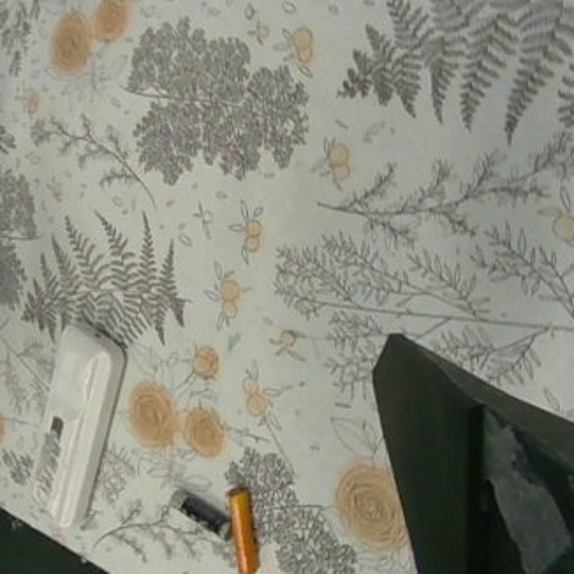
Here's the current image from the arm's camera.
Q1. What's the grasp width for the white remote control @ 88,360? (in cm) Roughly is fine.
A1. Around 4 centimeters.

